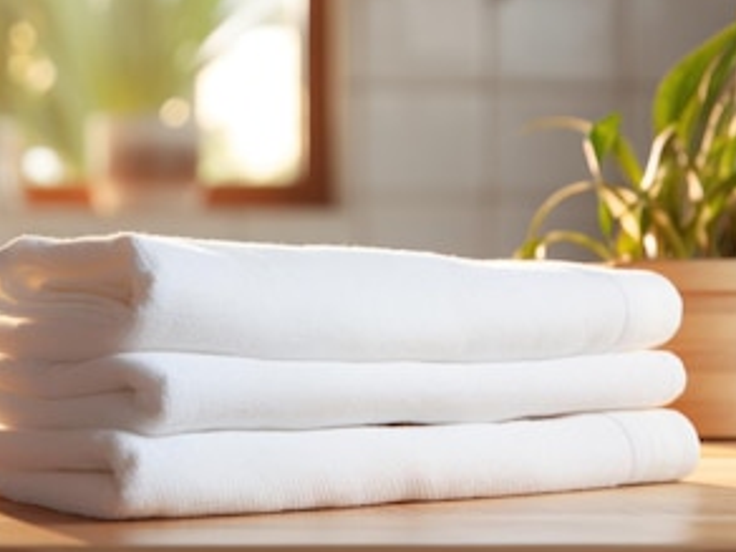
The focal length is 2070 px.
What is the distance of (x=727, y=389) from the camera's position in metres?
1.05

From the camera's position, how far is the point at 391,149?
299 centimetres

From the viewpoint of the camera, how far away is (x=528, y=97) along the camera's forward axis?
301cm

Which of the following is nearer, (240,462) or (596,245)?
(240,462)

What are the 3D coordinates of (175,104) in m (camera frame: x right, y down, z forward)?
(-0.29, -0.26, 3.07)

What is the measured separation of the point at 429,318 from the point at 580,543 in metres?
0.16

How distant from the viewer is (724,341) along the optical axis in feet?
3.46

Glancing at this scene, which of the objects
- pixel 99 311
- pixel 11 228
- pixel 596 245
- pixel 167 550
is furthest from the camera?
pixel 11 228

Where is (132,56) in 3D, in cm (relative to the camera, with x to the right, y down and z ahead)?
(-35, -33, 308)

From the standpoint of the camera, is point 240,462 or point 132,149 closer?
point 240,462

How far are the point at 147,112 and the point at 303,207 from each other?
0.90 ft

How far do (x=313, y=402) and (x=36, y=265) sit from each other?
108 mm

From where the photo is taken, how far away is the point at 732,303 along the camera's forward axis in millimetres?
1054

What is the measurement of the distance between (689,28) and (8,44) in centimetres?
100

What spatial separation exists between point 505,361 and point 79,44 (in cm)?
236

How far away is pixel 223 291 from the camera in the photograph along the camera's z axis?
69 cm

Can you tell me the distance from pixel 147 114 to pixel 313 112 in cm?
27

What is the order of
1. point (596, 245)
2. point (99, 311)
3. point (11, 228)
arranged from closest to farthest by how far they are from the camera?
1. point (99, 311)
2. point (596, 245)
3. point (11, 228)

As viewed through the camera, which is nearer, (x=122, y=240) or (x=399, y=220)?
(x=122, y=240)

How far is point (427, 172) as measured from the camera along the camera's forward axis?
2995mm

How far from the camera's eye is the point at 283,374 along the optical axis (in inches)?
27.7

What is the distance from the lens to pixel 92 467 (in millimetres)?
673

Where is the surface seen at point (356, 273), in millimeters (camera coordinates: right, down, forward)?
(-4, -1, 739)
